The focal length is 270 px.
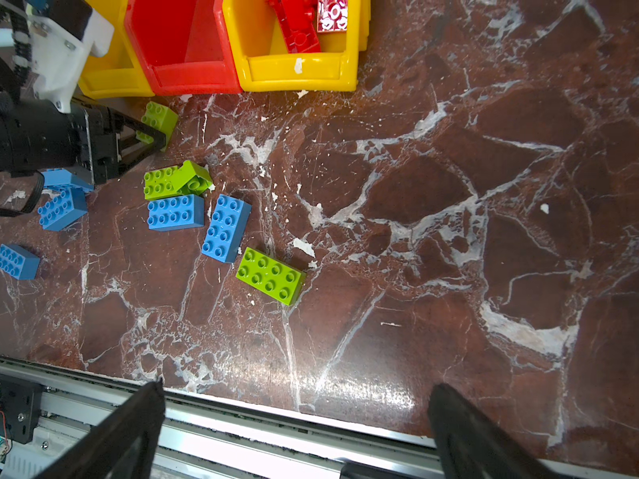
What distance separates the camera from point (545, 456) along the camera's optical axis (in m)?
0.22

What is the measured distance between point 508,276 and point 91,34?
406 mm

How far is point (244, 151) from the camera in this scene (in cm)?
30.4

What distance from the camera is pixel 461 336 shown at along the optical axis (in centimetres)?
23.7

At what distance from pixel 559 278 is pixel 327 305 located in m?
0.18

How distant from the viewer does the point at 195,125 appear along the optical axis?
323 millimetres

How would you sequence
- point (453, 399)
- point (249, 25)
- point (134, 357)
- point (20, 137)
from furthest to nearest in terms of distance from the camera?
point (134, 357) → point (249, 25) → point (20, 137) → point (453, 399)

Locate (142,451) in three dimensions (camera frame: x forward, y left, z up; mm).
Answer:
(77, 54, -60)

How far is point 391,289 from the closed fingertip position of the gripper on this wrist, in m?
0.18

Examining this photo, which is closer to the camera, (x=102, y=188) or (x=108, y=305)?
(x=108, y=305)

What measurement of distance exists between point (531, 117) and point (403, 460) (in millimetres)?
291

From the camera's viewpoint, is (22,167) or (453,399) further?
(22,167)

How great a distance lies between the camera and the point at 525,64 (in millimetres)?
251

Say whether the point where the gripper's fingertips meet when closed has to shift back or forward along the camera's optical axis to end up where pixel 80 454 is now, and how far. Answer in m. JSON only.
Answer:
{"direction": "back", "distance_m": 0.036}

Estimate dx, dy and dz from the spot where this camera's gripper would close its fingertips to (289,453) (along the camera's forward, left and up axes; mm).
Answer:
(166, 20, -144)

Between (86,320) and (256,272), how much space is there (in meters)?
0.27

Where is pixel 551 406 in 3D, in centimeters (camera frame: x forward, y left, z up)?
(22.0, -17.3, -11.7)

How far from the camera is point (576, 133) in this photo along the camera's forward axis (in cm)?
23.7

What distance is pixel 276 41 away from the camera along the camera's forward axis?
0.998ft

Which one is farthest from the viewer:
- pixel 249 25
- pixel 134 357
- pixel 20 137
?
pixel 134 357

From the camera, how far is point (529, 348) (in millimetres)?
227

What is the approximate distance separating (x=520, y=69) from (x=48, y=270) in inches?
23.76

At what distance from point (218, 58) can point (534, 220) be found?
36.6 cm

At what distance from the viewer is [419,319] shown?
0.24 meters

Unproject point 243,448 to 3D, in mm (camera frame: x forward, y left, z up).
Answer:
(265, 78, -199)

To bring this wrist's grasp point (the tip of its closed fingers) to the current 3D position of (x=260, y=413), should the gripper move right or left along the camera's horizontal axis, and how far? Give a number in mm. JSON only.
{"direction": "left", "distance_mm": 51}

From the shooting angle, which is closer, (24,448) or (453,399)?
(453,399)
